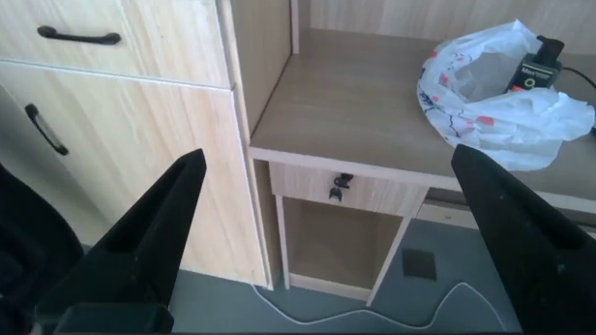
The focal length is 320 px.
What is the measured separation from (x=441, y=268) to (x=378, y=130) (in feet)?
2.432

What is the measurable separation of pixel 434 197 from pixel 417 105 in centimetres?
18.1

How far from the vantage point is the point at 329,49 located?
0.742 metres

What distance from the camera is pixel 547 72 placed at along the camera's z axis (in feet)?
1.795

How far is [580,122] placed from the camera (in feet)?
1.555

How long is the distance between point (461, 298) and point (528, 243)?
1131 millimetres

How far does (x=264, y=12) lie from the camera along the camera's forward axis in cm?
51.8

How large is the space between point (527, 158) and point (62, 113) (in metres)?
0.797

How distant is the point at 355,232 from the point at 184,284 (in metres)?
0.586

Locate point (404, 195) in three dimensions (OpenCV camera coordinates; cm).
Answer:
(19.1, 5.0, 57.1)

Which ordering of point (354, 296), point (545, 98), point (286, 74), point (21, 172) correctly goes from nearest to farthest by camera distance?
1. point (545, 98)
2. point (286, 74)
3. point (21, 172)
4. point (354, 296)

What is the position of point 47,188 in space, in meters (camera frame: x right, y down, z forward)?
(-0.628, 0.052, 0.798)

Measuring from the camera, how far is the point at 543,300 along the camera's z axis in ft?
0.259

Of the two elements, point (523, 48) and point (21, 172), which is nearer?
point (523, 48)

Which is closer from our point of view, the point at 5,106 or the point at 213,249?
the point at 5,106

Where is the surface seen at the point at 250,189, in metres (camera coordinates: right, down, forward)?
(-0.094, 0.044, 0.628)

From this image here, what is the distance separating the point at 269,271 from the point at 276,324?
0.624 ft

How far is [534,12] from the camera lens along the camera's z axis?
69.7 cm

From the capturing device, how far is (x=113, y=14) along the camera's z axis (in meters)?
0.415

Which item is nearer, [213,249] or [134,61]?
[134,61]

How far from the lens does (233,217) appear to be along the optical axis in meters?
0.715

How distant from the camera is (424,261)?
3.593 feet

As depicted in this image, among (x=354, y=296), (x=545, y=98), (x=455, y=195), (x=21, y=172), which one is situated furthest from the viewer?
(x=354, y=296)
